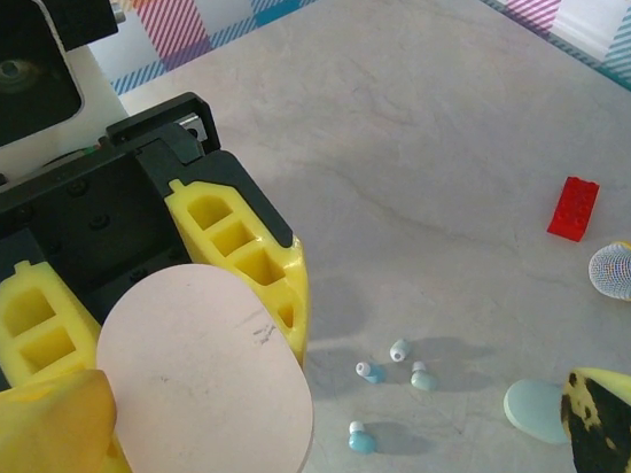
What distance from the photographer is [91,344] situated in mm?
113

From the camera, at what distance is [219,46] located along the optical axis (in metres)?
0.702

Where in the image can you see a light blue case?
(535, 410)

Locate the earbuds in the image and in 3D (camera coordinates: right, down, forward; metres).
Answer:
[422,378], at (0.093, 0.123, 0.392)

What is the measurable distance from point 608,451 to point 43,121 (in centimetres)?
14.1

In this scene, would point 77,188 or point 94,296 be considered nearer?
point 77,188

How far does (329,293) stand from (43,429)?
0.388 m

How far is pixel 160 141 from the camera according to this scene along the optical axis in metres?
0.145

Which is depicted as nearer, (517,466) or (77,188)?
(77,188)

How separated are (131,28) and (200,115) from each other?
61.8 cm

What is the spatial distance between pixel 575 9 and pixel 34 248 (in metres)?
0.678

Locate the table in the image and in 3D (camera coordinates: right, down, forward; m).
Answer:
[449, 131], at (0.164, -0.129, 0.545)

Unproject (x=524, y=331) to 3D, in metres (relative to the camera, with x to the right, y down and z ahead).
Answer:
(0.192, 0.087, 0.408)

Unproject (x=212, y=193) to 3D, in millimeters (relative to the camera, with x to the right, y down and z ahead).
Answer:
(-31, -13, 136)

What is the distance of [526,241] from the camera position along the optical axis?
1.490 ft

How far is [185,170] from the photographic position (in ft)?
0.458

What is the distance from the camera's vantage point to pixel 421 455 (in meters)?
0.371

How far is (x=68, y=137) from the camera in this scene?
14.5 cm

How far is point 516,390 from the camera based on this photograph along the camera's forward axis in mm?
362
